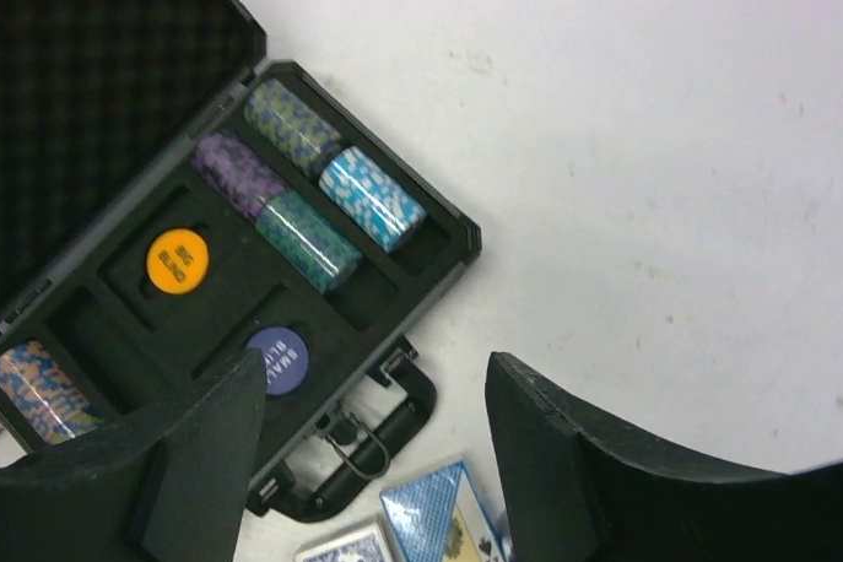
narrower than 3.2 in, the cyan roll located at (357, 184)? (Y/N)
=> Y.
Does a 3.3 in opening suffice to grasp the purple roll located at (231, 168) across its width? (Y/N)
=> Y.
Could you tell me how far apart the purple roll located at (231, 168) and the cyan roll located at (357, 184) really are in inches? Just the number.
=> 3.5
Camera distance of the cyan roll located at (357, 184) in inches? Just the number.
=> 14.1
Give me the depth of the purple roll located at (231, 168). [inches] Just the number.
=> 14.4
